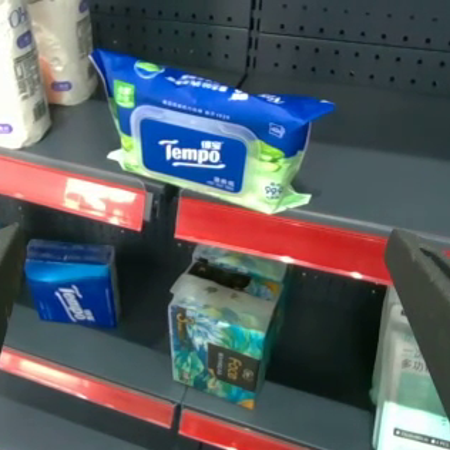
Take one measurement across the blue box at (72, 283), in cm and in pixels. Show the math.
True size ≈ 12.5 cm
Edges: (69, 323), (76, 243)
Size in pixels = √((76 - 69)² + (323 - 243)²) = 80 px
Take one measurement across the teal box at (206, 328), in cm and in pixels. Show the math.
True size ≈ 12.7 cm
Edges: (168, 316), (269, 348)
Size in pixels = √((269 - 168)² + (348 - 316)²) = 106 px
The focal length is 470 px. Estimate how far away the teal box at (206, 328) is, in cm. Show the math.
Distance from the camera = focal length × true size / size in pixels = 470 × 12.7 / 106 = 56.3 cm
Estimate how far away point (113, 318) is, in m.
0.72
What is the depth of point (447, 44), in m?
0.51
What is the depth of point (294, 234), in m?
0.39
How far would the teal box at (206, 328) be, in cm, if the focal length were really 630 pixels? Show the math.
Distance from the camera = focal length × true size / size in pixels = 630 × 12.7 / 106 = 75.5 cm
